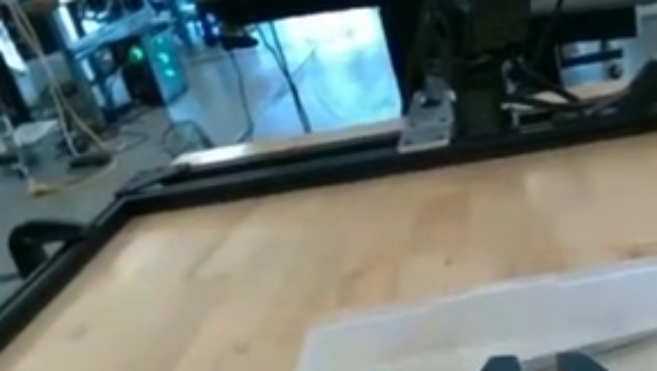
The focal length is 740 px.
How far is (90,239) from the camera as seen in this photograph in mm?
743

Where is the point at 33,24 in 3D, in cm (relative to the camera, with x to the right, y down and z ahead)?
(-155.8, -85.8, 442.7)

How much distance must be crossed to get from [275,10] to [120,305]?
2.473 ft

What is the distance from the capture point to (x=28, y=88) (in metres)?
4.638

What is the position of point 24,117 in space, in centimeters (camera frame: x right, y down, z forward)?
(-169.7, -36.9, 463.3)

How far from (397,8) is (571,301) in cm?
81.8

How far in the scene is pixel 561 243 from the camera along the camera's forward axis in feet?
1.678

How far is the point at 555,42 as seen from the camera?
986 mm

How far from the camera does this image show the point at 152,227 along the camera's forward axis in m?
0.765

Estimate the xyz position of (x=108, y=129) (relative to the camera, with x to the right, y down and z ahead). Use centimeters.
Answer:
(-125.2, -31.5, 467.4)

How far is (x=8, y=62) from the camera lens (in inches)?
179.51

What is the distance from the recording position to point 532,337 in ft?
1.372

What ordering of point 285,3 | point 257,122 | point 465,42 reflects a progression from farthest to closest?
point 257,122, point 285,3, point 465,42

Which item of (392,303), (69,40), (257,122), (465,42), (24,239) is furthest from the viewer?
(69,40)

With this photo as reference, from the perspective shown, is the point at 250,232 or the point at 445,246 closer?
the point at 445,246

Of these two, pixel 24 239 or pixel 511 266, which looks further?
pixel 24 239

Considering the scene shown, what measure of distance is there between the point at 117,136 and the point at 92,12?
721 millimetres

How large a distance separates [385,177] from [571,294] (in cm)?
31.1

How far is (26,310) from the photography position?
64.5 cm

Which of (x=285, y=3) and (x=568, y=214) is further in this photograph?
(x=285, y=3)

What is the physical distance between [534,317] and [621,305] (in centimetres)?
5.3

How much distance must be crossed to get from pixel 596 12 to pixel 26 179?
12.663 ft

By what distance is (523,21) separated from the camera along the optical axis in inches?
25.15
